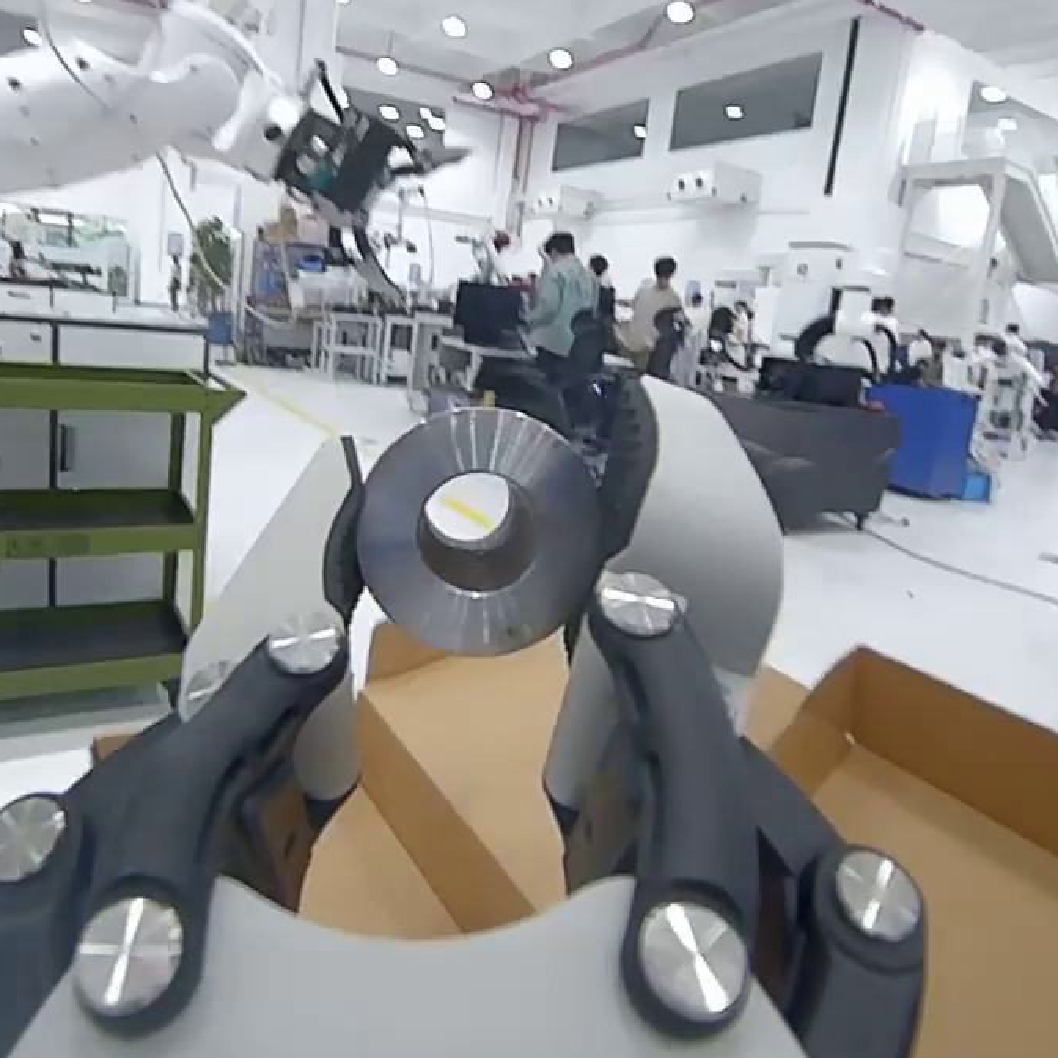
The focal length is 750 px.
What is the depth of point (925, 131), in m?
5.734
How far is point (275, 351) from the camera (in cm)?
627.5
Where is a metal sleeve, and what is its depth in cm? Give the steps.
Pixel: (551, 525)
Endpoints: (451, 413), (509, 653)
Size in pixels = √((509 - 451)² + (653 - 413)²) = 247 px
True size ≈ 3.8 cm
Distance from the camera = focal length × true size / size in pixels = 750 × 3.8 / 247 = 11.5 cm
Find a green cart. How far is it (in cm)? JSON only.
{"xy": [29, 538], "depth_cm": 147.3}
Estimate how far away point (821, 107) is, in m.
6.021
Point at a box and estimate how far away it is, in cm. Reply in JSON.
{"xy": [1038, 900], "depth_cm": 31.8}
